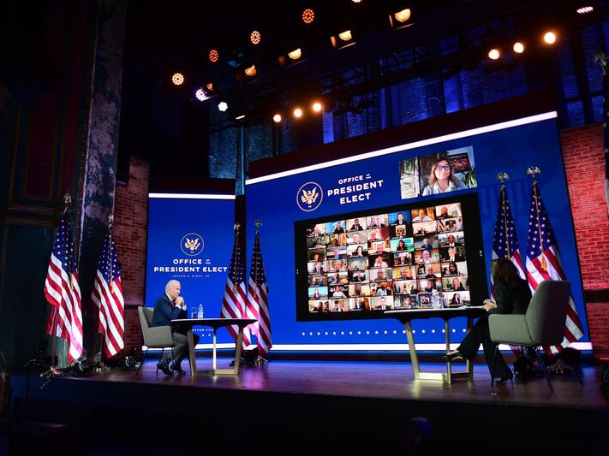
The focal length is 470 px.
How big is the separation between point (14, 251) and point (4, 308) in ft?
2.43

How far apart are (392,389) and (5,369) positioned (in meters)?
5.01

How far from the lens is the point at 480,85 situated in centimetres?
1080

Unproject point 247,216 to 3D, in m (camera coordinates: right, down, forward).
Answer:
(-1.17, -0.25, 9.76)

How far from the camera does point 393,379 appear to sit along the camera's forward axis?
4721mm

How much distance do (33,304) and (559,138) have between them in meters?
7.84

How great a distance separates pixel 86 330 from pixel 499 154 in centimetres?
666

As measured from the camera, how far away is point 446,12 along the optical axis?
967cm

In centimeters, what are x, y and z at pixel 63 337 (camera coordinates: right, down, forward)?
(-295, 135, 573)

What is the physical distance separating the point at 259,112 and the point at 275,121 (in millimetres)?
465

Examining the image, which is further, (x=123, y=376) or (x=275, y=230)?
(x=275, y=230)

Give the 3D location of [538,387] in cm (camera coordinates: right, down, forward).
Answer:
(192, 131, 390)

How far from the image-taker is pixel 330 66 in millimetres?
11006

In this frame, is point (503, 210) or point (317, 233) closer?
point (503, 210)

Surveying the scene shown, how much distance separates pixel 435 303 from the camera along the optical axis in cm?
729

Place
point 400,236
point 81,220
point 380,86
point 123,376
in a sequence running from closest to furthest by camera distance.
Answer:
point 123,376 < point 81,220 < point 400,236 < point 380,86

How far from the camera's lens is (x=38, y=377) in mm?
5519

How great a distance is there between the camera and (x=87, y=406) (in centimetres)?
481

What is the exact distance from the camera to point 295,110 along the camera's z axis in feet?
32.2

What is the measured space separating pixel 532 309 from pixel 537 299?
10cm

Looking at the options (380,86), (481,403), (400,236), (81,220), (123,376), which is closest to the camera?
(481,403)

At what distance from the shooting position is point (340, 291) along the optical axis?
27.4ft

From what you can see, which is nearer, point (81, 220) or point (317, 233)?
point (81, 220)
